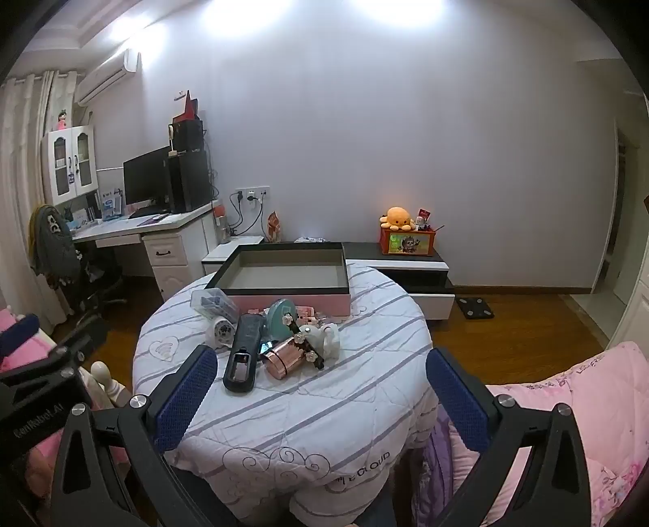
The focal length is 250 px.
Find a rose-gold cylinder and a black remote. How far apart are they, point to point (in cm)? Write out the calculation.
Rose-gold cylinder: pixel (284, 357), depth ≈ 33.3 cm
Black remote: pixel (242, 363), depth ≈ 33.9 cm
Difference across the image ≈ 6.6 cm
Depth difference = 33.9 - 33.3 = 0.6 cm
Distance = sqrt(difference across the image^2 + depth difference^2) = sqrt(6.6^2 + 0.6^2) = 6.6 cm
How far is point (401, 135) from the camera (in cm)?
132.5
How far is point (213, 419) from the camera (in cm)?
26.4
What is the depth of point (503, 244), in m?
1.56
